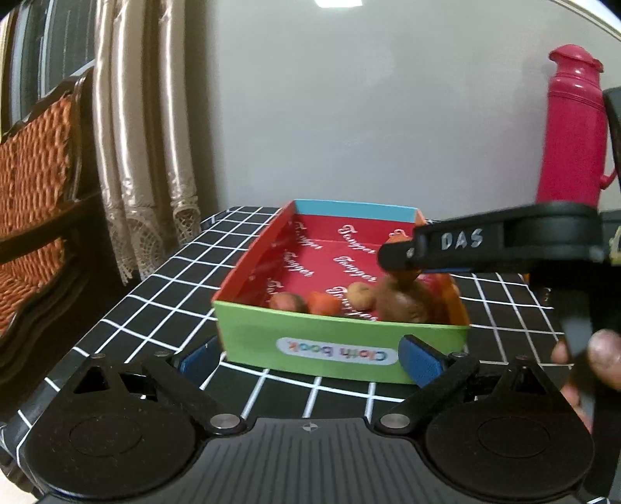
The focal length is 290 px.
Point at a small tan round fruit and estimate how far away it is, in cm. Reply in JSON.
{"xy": [361, 296], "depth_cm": 25.4}
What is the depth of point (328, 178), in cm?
54.0
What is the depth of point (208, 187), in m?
0.612
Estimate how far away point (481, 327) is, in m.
0.239
